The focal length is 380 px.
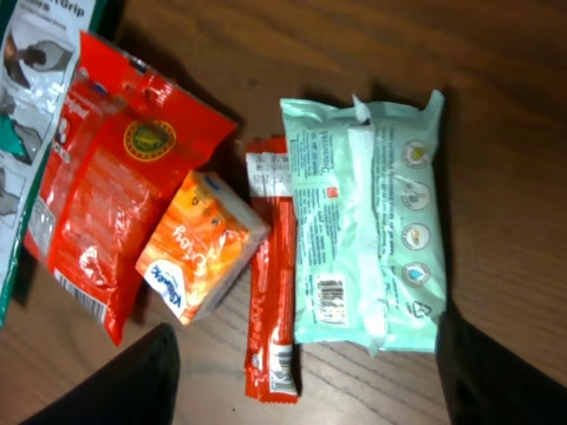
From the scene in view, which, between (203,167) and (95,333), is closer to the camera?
(203,167)

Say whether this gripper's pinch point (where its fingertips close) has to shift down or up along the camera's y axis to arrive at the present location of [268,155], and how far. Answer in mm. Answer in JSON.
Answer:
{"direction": "up", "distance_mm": 66}

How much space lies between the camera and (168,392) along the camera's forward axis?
0.293ft

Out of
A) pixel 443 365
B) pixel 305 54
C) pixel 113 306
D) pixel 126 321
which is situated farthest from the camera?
pixel 126 321

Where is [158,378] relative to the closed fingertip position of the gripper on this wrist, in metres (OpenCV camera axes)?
(-0.030, 0.001, -0.012)

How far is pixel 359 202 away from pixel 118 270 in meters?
0.15

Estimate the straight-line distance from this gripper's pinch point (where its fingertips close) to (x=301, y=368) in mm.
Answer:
142

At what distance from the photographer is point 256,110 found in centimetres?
22.4

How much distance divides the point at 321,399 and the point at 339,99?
17.1 cm

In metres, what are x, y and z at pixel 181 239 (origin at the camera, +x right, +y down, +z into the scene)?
(-0.055, 0.014, 0.210)

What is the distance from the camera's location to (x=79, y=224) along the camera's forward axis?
23.1cm

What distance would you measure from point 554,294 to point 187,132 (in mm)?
207

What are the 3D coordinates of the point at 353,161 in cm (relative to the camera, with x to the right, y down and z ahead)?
(3.3, -2.4, 18.1)

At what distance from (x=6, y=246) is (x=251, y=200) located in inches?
7.48

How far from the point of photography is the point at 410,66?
0.19 m

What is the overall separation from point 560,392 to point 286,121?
167 mm

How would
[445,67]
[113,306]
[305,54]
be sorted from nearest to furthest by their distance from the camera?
[445,67] < [305,54] < [113,306]

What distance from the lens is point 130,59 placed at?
0.740 ft

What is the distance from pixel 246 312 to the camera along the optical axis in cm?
23.5

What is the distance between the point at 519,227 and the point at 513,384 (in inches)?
5.62

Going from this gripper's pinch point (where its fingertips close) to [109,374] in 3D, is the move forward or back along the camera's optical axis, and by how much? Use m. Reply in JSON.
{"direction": "back", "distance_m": 0.027}

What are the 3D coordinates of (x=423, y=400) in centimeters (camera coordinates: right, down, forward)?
(7.5, 10.0, 20.1)

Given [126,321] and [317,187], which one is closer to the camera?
[317,187]

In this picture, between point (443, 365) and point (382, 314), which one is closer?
point (443, 365)

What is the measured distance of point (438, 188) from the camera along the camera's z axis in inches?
7.56

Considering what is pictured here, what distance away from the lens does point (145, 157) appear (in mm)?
214

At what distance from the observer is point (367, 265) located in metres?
0.19
